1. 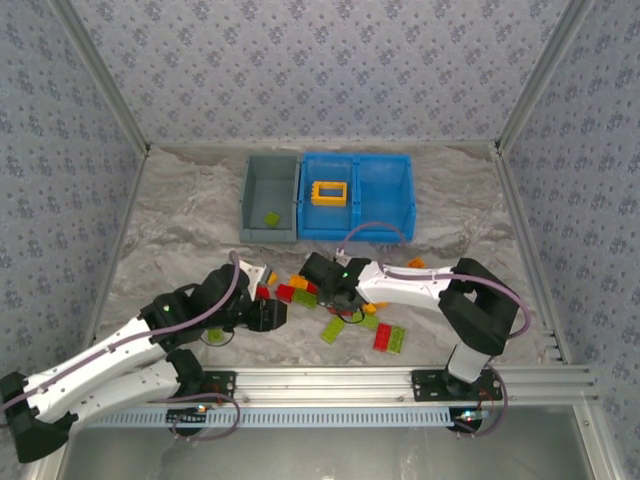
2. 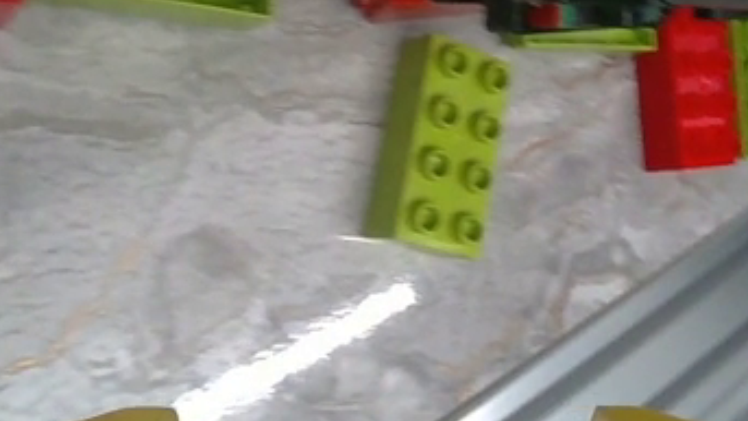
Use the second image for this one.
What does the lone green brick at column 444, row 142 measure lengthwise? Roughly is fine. ~63 millimetres
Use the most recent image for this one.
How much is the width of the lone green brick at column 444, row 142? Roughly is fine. ~37 millimetres
